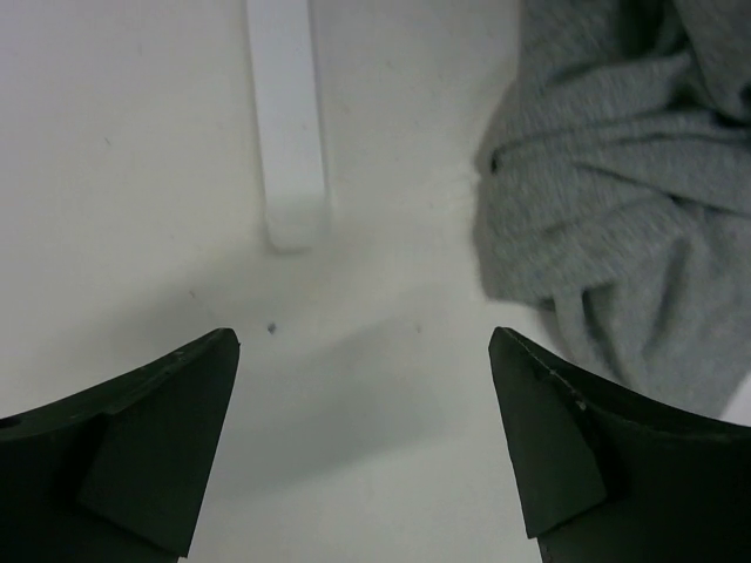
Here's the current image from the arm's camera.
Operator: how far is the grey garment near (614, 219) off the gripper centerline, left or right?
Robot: Right by 11 centimeters.
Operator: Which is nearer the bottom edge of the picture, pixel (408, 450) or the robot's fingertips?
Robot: Pixel (408, 450).
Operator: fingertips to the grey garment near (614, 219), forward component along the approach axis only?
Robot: 6 centimeters.
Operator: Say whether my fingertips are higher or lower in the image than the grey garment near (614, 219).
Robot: Lower.
